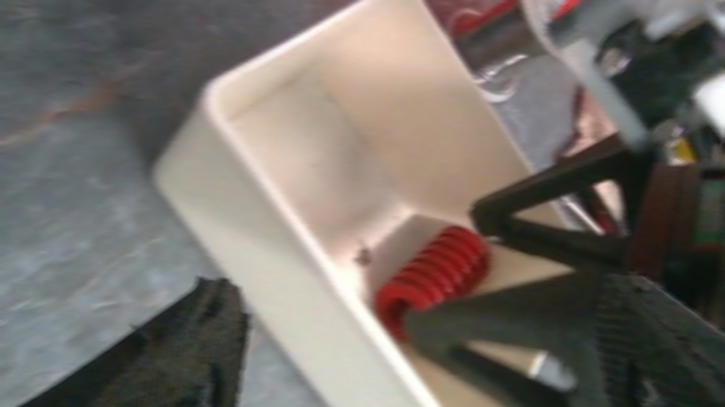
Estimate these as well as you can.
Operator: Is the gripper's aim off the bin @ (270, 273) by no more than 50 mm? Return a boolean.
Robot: False
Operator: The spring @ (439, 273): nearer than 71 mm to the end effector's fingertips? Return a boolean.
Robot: False
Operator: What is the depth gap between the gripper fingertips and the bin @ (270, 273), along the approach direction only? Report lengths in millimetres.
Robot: Roughly 78 mm
